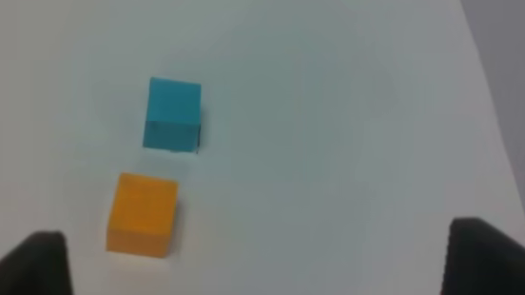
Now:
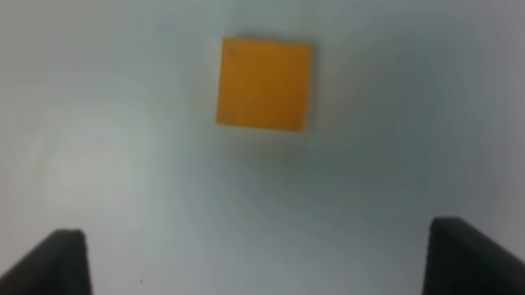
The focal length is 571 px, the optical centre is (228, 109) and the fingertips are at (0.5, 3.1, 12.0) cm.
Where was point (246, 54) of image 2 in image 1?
[135, 183]
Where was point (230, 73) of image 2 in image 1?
[122, 193]
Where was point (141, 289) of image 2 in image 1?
out of view
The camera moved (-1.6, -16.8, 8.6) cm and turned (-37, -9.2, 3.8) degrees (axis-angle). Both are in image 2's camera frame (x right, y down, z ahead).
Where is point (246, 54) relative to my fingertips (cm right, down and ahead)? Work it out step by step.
Match in image 1: (135, 183)
Lens distortion: small
Corrected for the turn = (135, 183) rotated by (37, 9.2, -3.8) degrees = (217, -210)
Parallax in y = -210 − 54 = -264 px
Pixels from centre = -210 − 109 = -319 px
Depth = (focal length × move down − pixels from centre × move ahead) / parallax = (571 × (-16.8) − (-319) × 8.6) / (-264) = (-9592.8 − (-2743.4)) / (-264) = -6849.4 / (-264) = 25.9 cm
Right of the camera = (x − centre x) × depth / focal length = (246 − 228) × 25.9 / 571 = 0.8 cm
Down from the camera = (y − centre y) × depth / focal length = (54 − 109) × 25.9 / 571 = -2.5 cm
From the fingertips = (right, down, depth) − fingertips = (0.8, -2.5, 25.9) − (0.5, 3.1, 12.0) = (0.3, -5.6, 13.9) cm
Would the fingertips close on that exact spot? no
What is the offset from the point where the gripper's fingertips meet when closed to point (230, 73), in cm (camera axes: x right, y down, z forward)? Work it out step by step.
Match in image 1: (122, 193)
Lens distortion: small
Corrected for the turn = (122, 193) rotated by (37, 9.2, -3.8) degrees = (204, -196)
Parallax in y = -196 − 73 = -269 px
Pixels from centre = -196 − 109 = -305 px
Depth = (focal length × move down − pixels from centre × move ahead) / parallax = (571 × (-16.8) − (-305) × 8.6) / (-269) = (-9592.8 − (-2623)) / (-269) = -6969.8 / (-269) = 25.9 cm
Right of the camera = (x − centre x) × depth / focal length = (230 − 228) × 25.9 / 571 = 0.1 cm
Down from the camera = (y − centre y) × depth / focal length = (73 − 109) × 25.9 / 571 = -1.6 cm
From the fingertips = (right, down, depth) − fingertips = (0.1, -1.6, 25.9) − (0.5, 3.1, 12.0) = (-0.4, -4.7, 13.9) cm
Would the fingertips close on that exact spot? no
